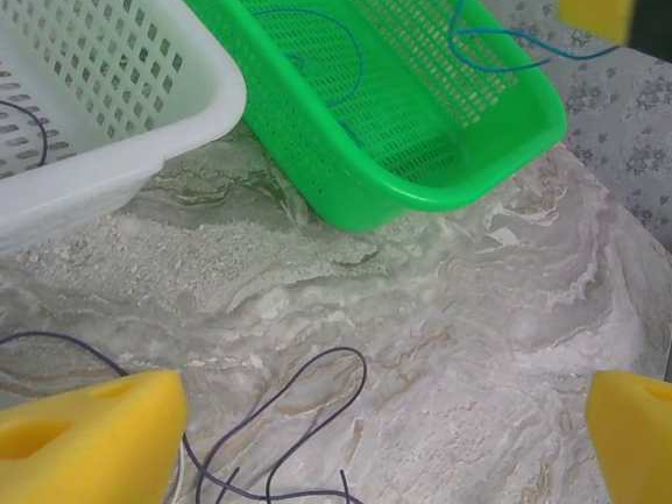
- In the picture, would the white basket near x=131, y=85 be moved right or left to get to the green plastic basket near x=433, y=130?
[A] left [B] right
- B
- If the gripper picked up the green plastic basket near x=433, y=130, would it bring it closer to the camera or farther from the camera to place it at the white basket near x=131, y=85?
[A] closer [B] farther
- A
